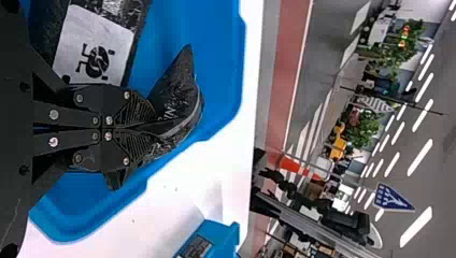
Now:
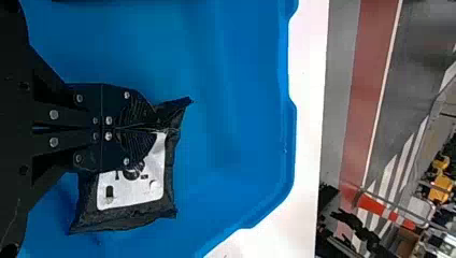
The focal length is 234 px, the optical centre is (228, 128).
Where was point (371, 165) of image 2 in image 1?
[290, 131]
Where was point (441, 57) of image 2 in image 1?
[341, 38]
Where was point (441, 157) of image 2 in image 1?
[339, 123]
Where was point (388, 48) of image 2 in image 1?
[304, 25]
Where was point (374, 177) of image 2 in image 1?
[292, 142]
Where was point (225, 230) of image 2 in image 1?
[185, 140]
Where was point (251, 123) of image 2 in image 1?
[203, 43]
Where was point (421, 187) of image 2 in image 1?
[325, 148]
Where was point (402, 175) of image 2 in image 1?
[313, 139]
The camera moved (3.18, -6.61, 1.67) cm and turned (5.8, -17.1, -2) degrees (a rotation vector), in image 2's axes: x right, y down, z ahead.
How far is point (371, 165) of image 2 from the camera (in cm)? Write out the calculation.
Match in image 1: (290, 131)
Lens distortion: small
Corrected for the turn = (290, 131) rotated by (-5.8, 17.1, 2) degrees = (374, 161)
Parallax in y = 161 − 165 = -4 px, too small to triangulate
Depth ≈ 357.6 cm
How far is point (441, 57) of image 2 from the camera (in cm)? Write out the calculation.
Match in image 1: (341, 38)
Lens distortion: small
Corrected for the turn = (341, 38) rotated by (-5.8, 17.1, 2) degrees = (442, 54)
Parallax in y = 54 − 57 = -3 px, too small to triangulate
Depth ≈ 441.9 cm
